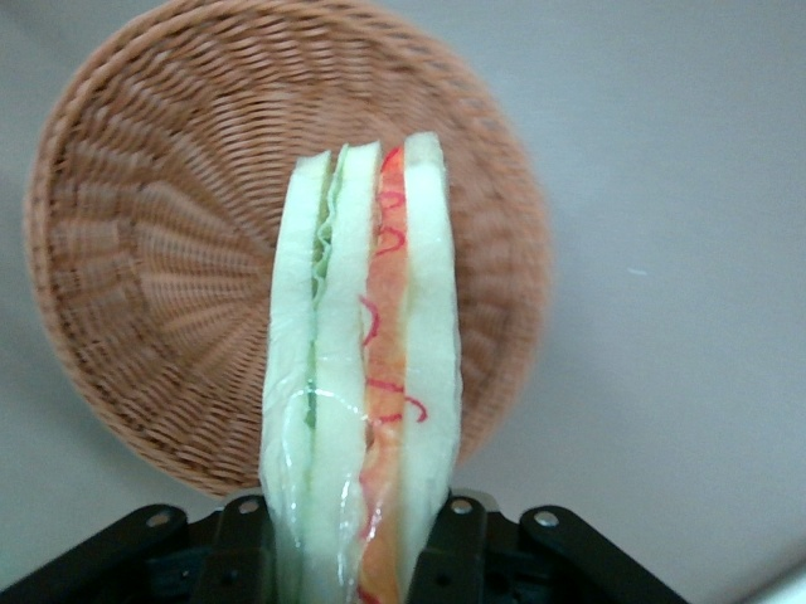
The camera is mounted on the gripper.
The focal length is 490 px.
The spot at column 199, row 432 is 3.0 cm above the table.
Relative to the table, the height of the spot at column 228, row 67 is 1.8 cm.
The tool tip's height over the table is 16.3 cm.
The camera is 30.6 cm above the table.
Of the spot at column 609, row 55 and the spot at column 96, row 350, the spot at column 609, row 55 is lower.
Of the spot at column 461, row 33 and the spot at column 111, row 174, the spot at column 461, row 33 is lower.
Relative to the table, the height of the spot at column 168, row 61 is 3.5 cm.
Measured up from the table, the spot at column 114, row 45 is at 4.8 cm.
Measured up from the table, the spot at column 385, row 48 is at 4.3 cm.
